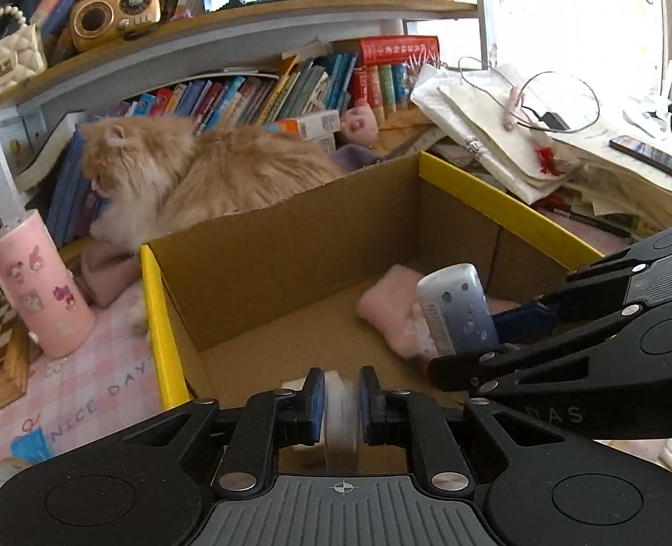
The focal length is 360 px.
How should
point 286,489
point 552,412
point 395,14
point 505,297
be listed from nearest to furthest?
point 286,489 < point 552,412 < point 505,297 < point 395,14

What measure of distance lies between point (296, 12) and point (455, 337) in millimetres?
589

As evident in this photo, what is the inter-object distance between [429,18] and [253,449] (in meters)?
0.89

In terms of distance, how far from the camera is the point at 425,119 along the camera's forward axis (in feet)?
1.89

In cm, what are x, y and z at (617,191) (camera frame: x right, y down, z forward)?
(38.6, -11.8, 38.0)

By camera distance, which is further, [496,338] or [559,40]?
[559,40]

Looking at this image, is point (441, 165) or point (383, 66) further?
point (383, 66)

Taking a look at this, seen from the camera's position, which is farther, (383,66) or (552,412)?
(383,66)

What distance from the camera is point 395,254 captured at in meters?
0.34

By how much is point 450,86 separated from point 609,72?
1695mm

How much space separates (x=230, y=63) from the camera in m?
0.62

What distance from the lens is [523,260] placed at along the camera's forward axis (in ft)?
0.75

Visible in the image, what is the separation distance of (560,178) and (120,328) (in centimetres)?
61.0

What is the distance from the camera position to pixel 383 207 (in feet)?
0.99

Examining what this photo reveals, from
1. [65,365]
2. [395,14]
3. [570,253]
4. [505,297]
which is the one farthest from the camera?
[395,14]

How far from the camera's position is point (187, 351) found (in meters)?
0.22

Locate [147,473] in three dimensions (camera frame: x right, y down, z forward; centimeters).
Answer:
(-3.7, 3.9, 5.6)

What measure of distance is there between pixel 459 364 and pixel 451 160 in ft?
1.48

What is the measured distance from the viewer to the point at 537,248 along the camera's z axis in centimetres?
21.3

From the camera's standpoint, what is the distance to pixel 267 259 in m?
0.28

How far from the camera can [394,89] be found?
0.70m

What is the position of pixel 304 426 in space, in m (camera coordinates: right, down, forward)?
(-0.009, 0.041, 0.091)

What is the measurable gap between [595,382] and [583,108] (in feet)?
2.33
